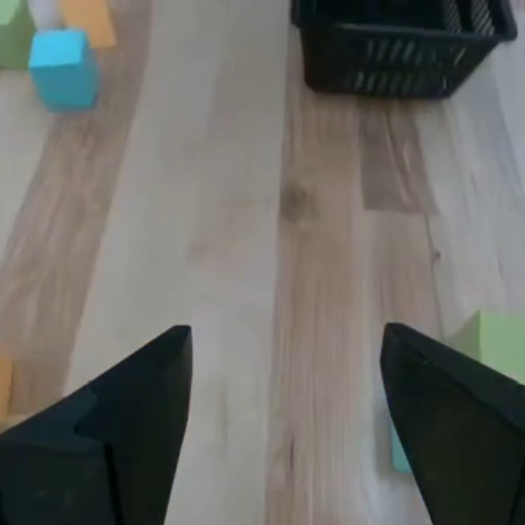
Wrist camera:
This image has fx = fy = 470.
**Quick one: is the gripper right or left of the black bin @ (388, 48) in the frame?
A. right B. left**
B. left

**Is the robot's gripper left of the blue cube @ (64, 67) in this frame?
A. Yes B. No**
B. No

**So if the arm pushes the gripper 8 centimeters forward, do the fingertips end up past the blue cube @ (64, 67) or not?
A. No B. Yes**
A. No

